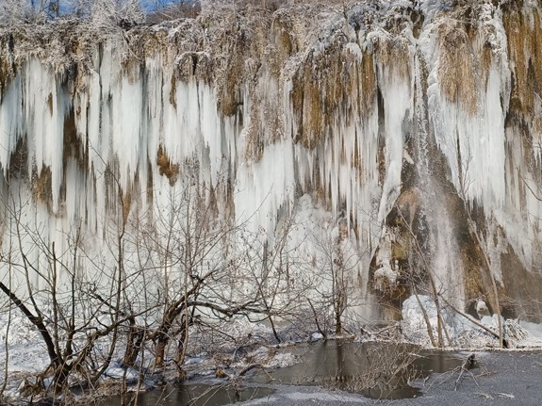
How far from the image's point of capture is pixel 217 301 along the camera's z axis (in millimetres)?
13248

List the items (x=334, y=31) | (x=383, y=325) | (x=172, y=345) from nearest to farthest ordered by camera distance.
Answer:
(x=172, y=345) < (x=383, y=325) < (x=334, y=31)

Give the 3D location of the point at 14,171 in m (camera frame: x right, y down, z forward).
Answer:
(-5.24, -0.65, 14.58)

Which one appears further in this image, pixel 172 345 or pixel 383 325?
pixel 383 325

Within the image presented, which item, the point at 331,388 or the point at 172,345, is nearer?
the point at 331,388

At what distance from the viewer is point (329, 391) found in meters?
7.05

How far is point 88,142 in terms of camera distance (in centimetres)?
1477

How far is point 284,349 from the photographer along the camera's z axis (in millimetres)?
10447

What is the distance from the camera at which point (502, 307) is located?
37.7 ft

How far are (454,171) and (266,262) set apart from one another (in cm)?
388

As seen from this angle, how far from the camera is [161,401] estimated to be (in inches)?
286

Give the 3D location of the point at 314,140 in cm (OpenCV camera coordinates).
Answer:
(89, -127, 1381)

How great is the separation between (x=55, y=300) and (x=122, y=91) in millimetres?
9255

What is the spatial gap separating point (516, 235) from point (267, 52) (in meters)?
6.66

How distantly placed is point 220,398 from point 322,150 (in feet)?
24.1

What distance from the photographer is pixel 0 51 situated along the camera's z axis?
15.2 metres

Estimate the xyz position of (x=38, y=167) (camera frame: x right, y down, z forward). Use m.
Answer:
(-4.79, -0.75, 14.61)

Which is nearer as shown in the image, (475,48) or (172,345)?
(172,345)

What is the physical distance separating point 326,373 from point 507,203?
213 inches

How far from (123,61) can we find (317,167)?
4951 mm

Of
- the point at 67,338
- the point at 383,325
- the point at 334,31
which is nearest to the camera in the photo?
the point at 67,338

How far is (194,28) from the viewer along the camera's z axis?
15307 mm

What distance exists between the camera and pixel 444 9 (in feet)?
44.5
